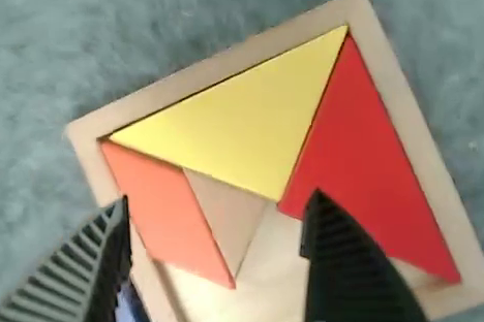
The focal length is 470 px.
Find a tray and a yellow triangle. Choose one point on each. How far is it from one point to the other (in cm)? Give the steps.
Tray: pixel (210, 70), depth ≈ 16.8 cm
Yellow triangle: pixel (246, 126), depth ≈ 16.8 cm
Offset in the image plane ≈ 2.4 cm
Depth offset = 16.8 − 16.8 = 0.0 cm
Distance = √(offset in the image plane² + depth offset²) = √(2.4² + 0.0²) = 2.4 cm
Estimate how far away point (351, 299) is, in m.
0.086
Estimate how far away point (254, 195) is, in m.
0.171
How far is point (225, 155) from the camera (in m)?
0.169
